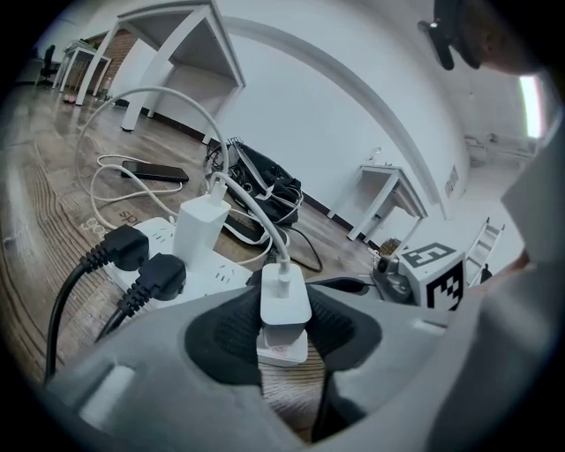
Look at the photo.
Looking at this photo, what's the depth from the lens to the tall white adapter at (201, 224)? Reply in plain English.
Approximately 9.3 cm.
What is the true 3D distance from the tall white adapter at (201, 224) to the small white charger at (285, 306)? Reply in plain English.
Looks like 8.3 cm.
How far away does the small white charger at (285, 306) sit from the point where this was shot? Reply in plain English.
Maybe 7.4 cm.
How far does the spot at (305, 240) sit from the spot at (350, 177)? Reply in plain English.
approx 134.9 cm
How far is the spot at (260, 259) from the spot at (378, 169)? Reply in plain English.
They're about 144.1 cm apart.
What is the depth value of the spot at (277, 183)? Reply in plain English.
I'd say 38.8 cm.
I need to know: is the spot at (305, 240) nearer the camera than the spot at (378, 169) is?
yes
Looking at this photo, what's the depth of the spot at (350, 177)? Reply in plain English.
143.2 cm from the camera.
